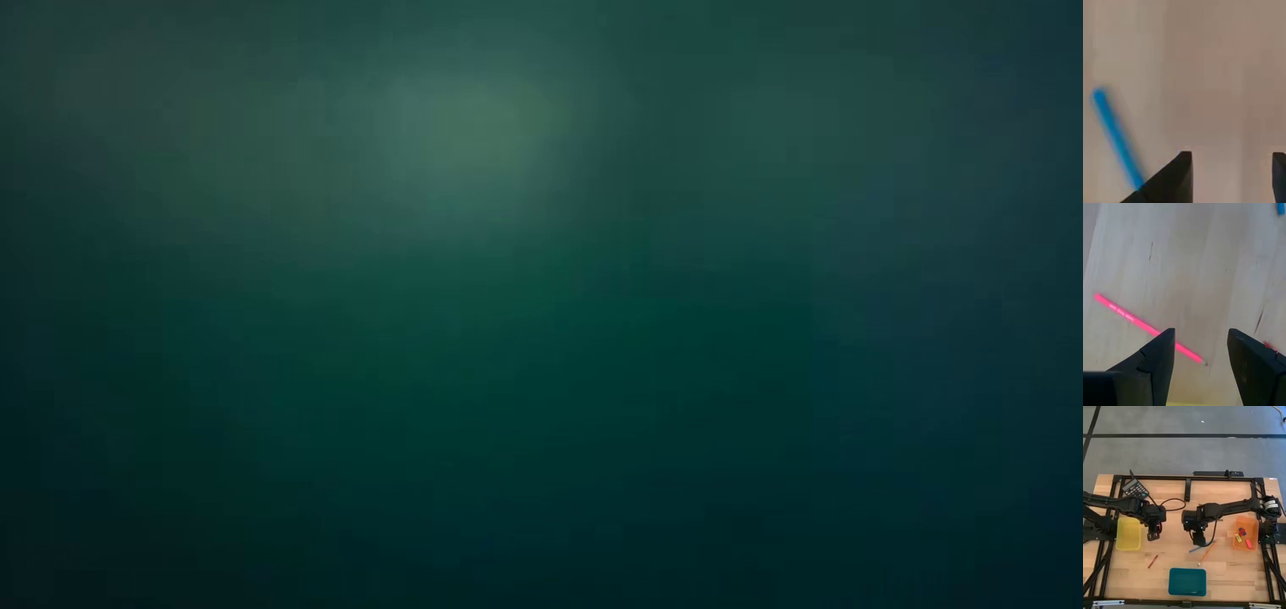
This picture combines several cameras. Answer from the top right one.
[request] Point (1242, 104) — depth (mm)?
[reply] 175 mm
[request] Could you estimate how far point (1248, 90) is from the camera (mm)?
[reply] 174 mm
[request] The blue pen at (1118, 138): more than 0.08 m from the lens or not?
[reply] yep
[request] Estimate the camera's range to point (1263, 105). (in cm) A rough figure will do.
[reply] 17 cm
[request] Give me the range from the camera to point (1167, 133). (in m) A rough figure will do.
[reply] 0.19 m
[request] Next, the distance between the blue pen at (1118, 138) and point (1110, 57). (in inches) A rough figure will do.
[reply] 2 in
